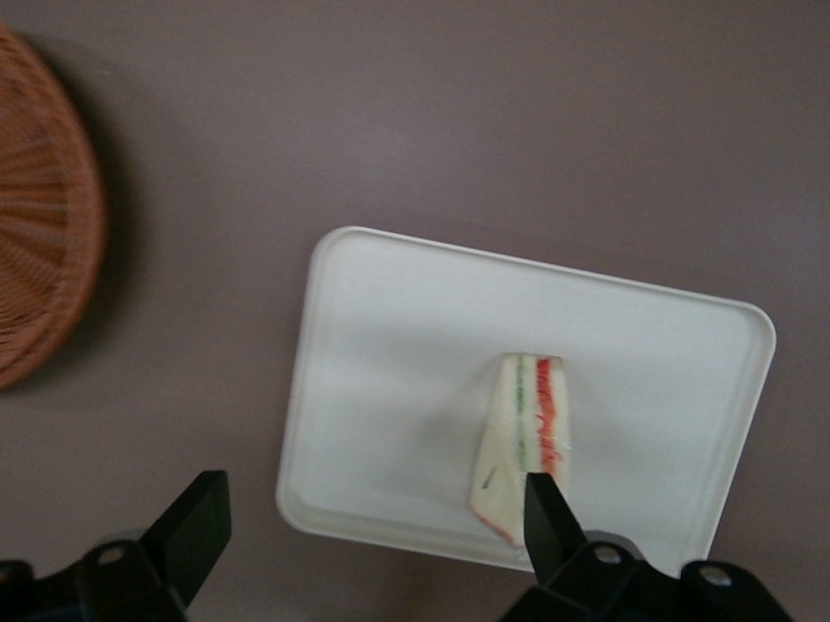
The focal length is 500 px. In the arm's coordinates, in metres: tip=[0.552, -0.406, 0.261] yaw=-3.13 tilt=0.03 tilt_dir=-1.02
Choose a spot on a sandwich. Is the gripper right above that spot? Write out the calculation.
Sandwich: at (524, 436)
Going straight down, the gripper lands at: (406, 337)
Offset right in the picture ~ 0.089 m
Offset up in the picture ~ -0.067 m
Picture right, in the arm's axes = (cos(yaw), sin(yaw)) = (cos(-3.13), sin(-3.13)) = (-1.000, -0.012)
Picture up, in the arm's axes = (-sin(yaw), cos(yaw)) = (0.012, -1.000)
Move = offset right * picture right + offset up * picture up = 0.089 * (-1.000, -0.012) + (-0.067) * (0.012, -1.000) = (-0.090, 0.066) m
Target = tip + move = (0.552, -0.406) + (-0.090, 0.066) = (0.462, -0.340) m
Distance to move = sqrt((-0.090)**2 + 0.066**2) = 0.112 m
Lined up (within 0.02 m)? 0.112 >= 0.02, so no
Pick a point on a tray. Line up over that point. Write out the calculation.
Tray: at (391, 336)
Going straight down, the gripper lands at: (406, 337)
Offset right in the picture ~ -0.012 m
Offset up in the picture ~ 0.001 m
Picture right, in the arm's axes = (cos(yaw), sin(yaw)) = (cos(-3.13), sin(-3.13)) = (-1.000, -0.012)
Picture up, in the arm's axes = (-sin(yaw), cos(yaw)) = (0.012, -1.000)
Move = offset right * picture right + offset up * picture up = -0.012 * (-1.000, -0.012) + 0.001 * (0.012, -1.000) = (0.012, -0.001) m
Target = tip + move = (0.552, -0.406) + (0.012, -0.001) = (0.564, -0.407) m
Distance to move = sqrt(0.012**2 + (-0.001)**2) = 0.012 m
Already lined up (within 0.02 m)? 0.012 < 0.02, so yes
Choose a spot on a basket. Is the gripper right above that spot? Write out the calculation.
Basket: at (39, 220)
Going straight down, the gripper lands at: (406, 337)
Offset right in the picture ~ -0.282 m
Offset up in the picture ~ 0.097 m
Picture right, in the arm's axes = (cos(yaw), sin(yaw)) = (cos(-3.13), sin(-3.13)) = (-1.000, -0.012)
Picture up, in the arm's axes = (-sin(yaw), cos(yaw)) = (0.012, -1.000)
Move = offset right * picture right + offset up * picture up = -0.282 * (-1.000, -0.012) + 0.097 * (0.012, -1.000) = (0.283, -0.094) m
Target = tip + move = (0.552, -0.406) + (0.283, -0.094) = (0.835, -0.500) m
Distance to move = sqrt(0.283**2 + (-0.094)**2) = 0.298 m
Lined up (within 0.02 m)? 0.298 >= 0.02, so no
